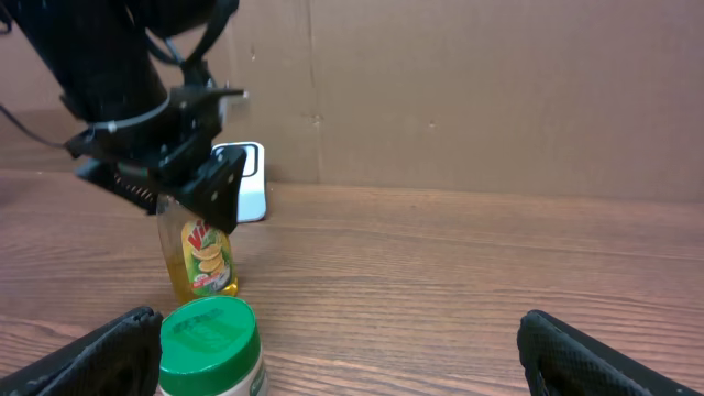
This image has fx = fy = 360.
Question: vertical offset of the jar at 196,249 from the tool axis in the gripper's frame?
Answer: 11.0 centimetres down

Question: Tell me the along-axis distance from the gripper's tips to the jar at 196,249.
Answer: around 20.7 centimetres

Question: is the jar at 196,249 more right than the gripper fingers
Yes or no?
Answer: no

